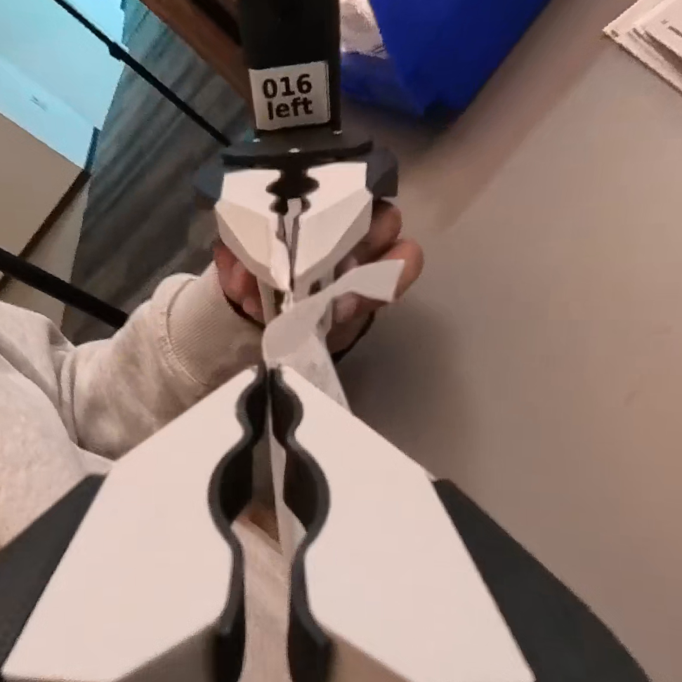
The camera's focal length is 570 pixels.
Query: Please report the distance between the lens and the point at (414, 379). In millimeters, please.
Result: 319 millimeters
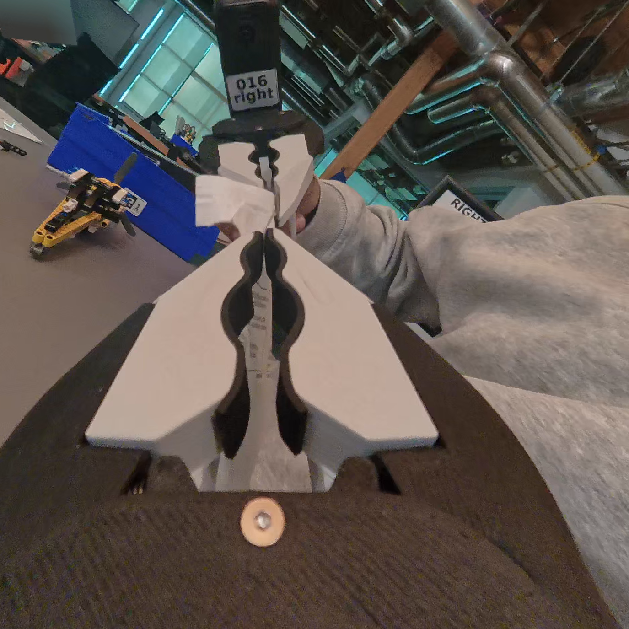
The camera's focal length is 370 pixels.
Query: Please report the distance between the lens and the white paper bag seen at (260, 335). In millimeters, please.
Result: 178 millimeters
